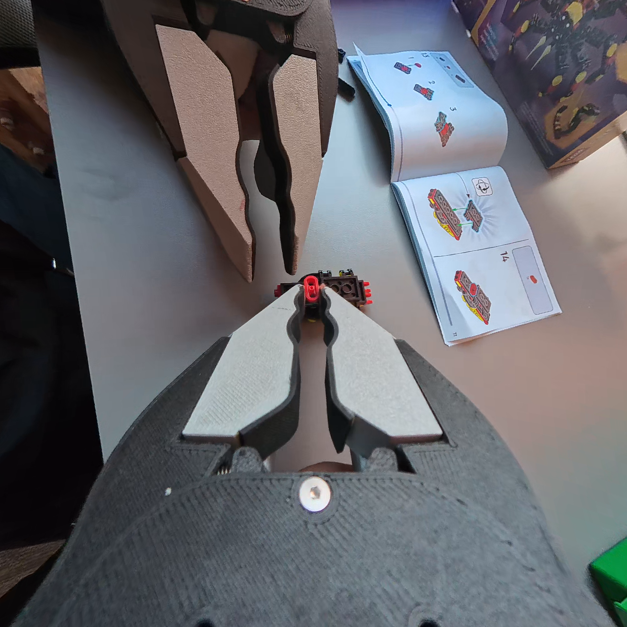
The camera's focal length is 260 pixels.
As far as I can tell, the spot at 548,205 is 228 millimeters from the camera.
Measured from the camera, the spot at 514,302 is 203 millimeters away.
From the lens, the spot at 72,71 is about 193 millimeters away.
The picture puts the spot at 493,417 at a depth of 183 millimeters.
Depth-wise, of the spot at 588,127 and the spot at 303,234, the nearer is the spot at 303,234.
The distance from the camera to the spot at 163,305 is 169 millimeters.
